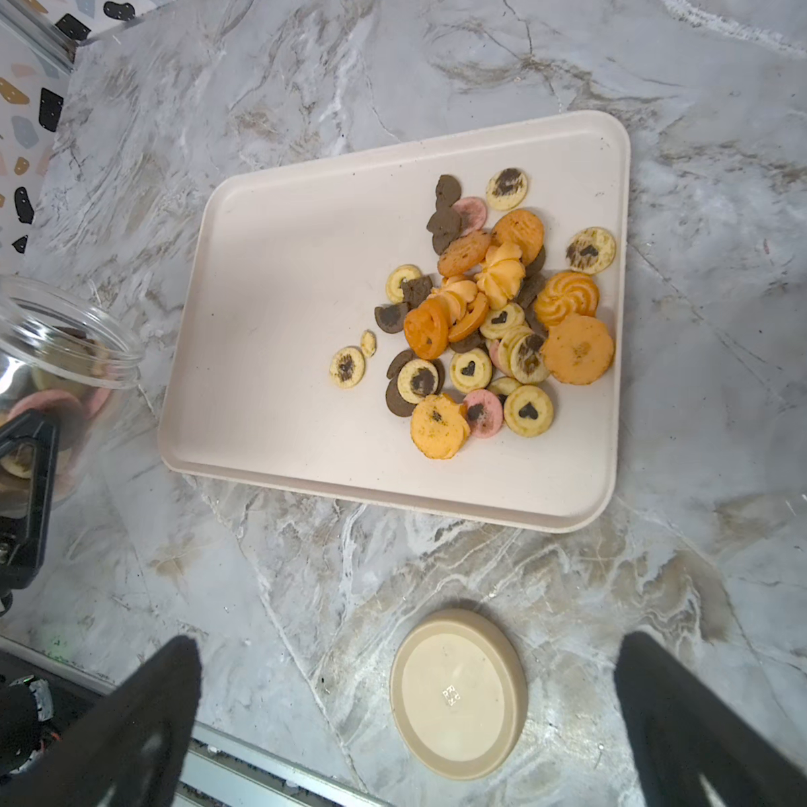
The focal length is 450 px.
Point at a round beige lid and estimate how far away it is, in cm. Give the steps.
Position in the image: (457, 687)
Edge pixels: (390, 694), (525, 694)
Span in pixels = 525 - 390 = 135 px
Actual span ≈ 8.2 cm
Depth = focal length × actual span / span in pixels = 450 × 8.2 / 135 = 27.3 cm
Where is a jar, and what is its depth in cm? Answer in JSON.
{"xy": [31, 351], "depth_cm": 22.2}
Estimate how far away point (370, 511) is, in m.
0.33
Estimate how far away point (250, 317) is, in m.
0.41
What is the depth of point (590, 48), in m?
0.34
